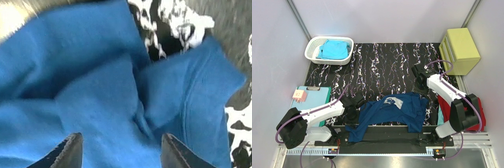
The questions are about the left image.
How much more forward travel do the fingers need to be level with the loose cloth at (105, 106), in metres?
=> 0.031 metres
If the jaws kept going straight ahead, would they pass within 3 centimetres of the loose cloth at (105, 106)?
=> Yes
